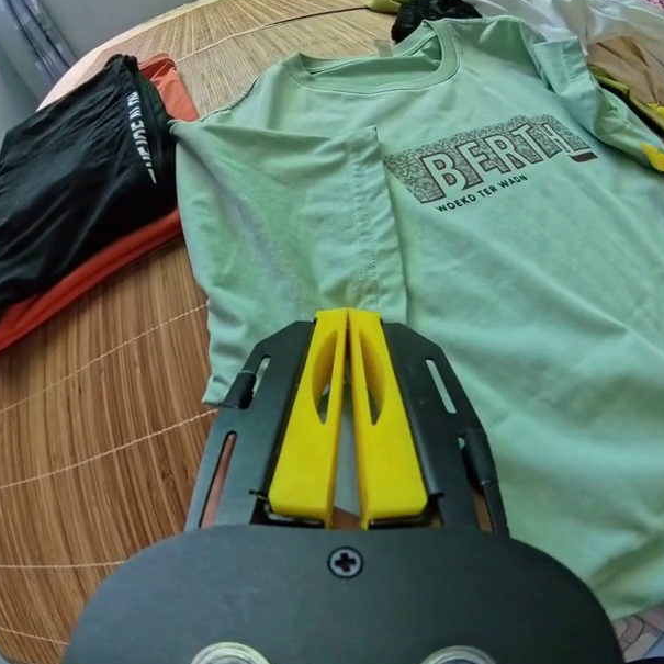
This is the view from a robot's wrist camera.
Seen from the camera, pixel (511, 336) lies at a depth of 5.3 inches.
Measured from the camera, pixel (206, 212) is 6.8 inches away.
By my estimate, pixel (573, 507) is 4.0 inches from the camera.
The range from the camera to pixel (539, 387) is 4.9 inches.
